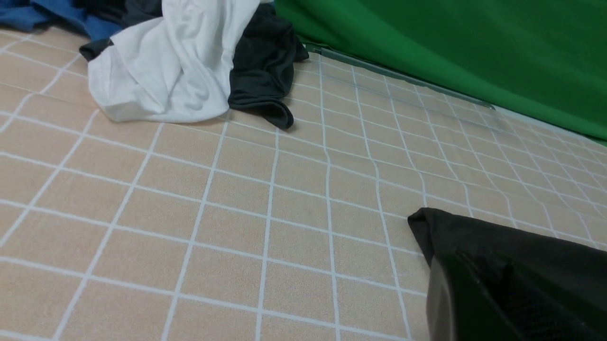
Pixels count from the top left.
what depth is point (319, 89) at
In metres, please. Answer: Maybe 0.542 metres.
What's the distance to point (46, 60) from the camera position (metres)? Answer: It's about 0.390 metres away.
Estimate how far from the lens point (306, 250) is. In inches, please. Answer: Close to 12.8 inches.
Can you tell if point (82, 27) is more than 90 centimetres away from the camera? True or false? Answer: False.
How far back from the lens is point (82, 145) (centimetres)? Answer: About 32.7 centimetres from the camera.
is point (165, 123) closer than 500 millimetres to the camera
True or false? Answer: True.
